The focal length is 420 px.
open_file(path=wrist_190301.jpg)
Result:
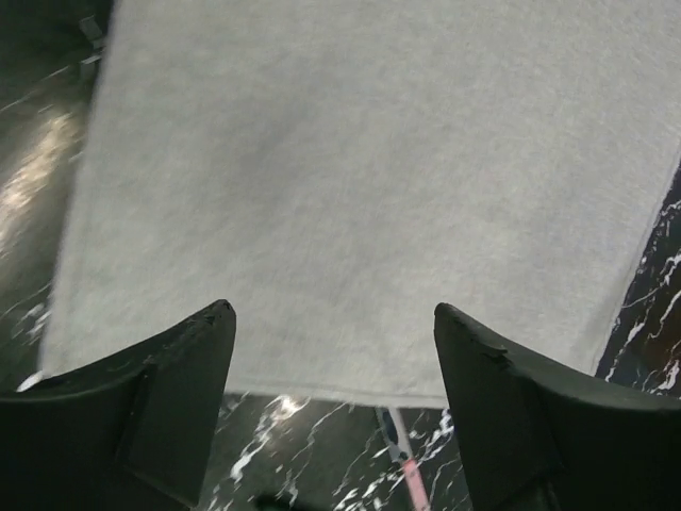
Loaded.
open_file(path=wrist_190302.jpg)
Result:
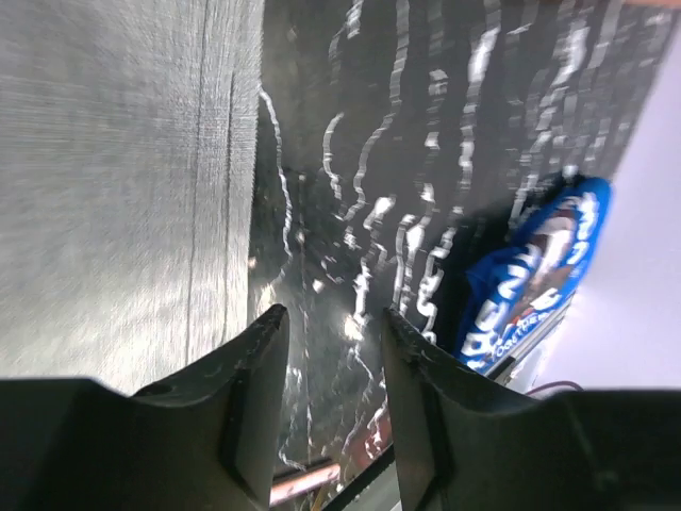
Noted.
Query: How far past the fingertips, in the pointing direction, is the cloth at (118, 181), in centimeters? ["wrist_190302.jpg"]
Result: 1.7 cm
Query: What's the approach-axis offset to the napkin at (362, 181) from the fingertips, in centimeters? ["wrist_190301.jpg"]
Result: 14.4 cm
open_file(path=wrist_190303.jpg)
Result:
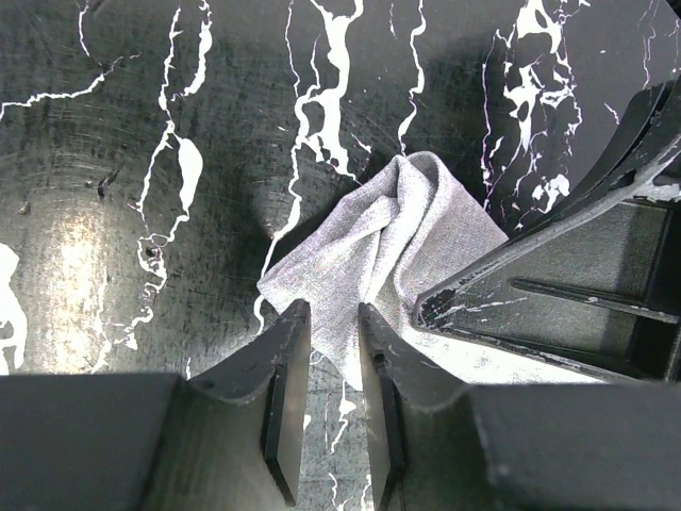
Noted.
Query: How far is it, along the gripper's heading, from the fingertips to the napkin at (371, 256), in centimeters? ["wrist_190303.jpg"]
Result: 2.8 cm
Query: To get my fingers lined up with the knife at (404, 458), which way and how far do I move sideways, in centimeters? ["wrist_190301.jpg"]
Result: 5.7 cm right
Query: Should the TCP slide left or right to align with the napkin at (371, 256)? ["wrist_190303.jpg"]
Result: right
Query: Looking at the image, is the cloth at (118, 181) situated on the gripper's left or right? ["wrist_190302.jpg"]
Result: left
